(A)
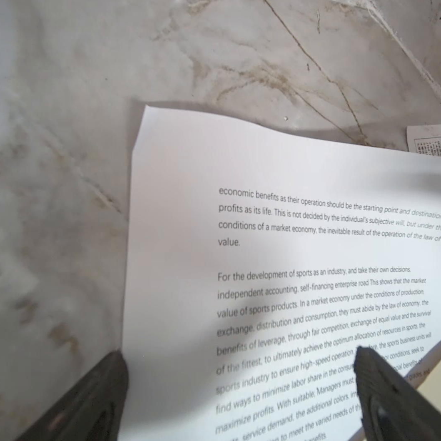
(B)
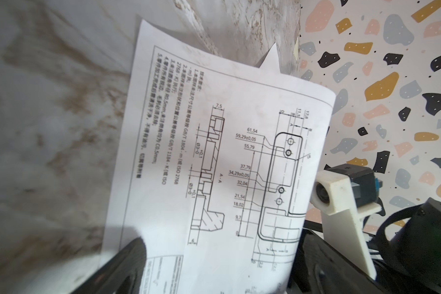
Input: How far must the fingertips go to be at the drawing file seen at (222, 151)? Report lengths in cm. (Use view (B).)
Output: 5.4 centimetres
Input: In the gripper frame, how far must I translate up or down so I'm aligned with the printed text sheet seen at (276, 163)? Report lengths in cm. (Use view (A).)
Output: Up by 4.4 centimetres
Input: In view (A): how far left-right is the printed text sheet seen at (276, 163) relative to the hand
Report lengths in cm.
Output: Right by 2.1 centimetres
